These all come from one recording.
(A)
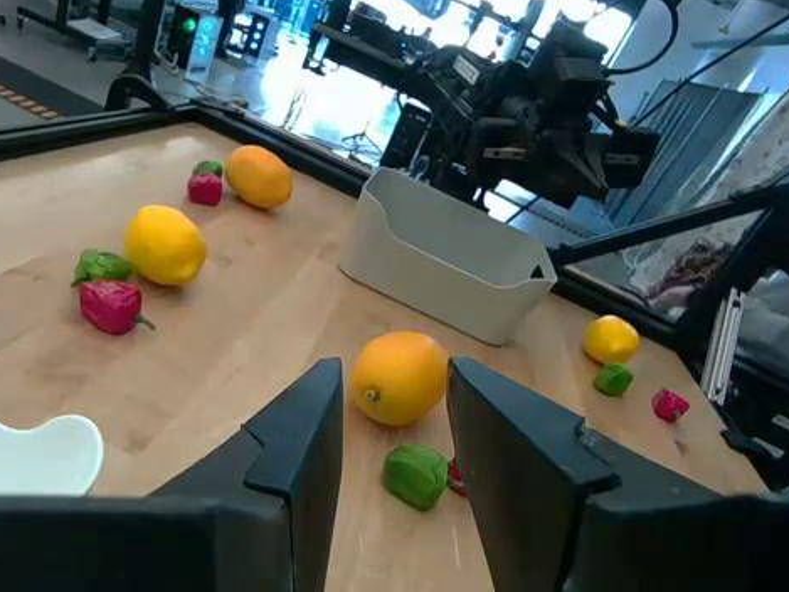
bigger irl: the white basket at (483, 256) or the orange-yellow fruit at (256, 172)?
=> the white basket
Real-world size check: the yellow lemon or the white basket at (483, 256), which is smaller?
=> the yellow lemon
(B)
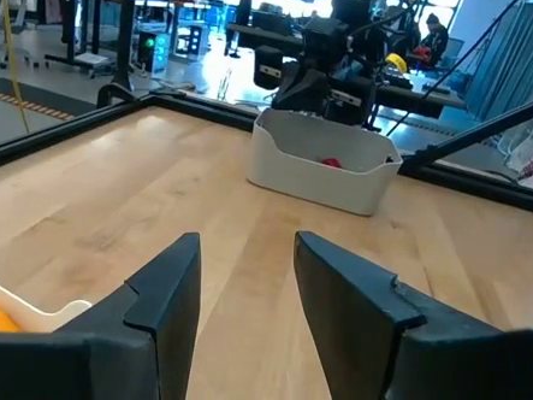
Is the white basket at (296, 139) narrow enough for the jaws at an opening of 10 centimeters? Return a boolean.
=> false
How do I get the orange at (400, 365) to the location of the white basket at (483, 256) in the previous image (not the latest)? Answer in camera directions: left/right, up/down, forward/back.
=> right by 12.0 centimeters, up by 8.5 centimeters, forward by 27.6 centimeters
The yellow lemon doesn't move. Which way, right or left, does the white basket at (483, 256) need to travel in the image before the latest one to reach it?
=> left
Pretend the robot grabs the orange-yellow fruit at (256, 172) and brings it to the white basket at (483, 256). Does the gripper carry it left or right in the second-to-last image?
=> right
